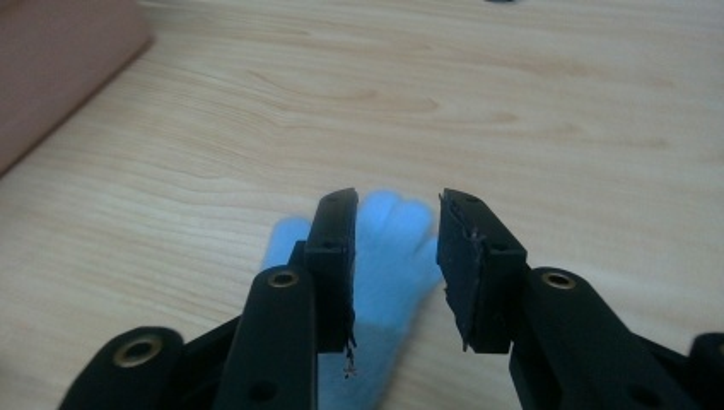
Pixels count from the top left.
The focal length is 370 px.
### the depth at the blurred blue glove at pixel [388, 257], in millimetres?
166 mm

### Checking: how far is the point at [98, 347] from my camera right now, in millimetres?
162 mm

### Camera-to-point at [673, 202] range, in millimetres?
191 mm

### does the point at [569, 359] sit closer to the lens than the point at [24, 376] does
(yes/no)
yes

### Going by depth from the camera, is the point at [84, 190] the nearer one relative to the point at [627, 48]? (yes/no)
yes

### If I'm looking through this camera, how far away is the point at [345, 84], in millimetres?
260 mm

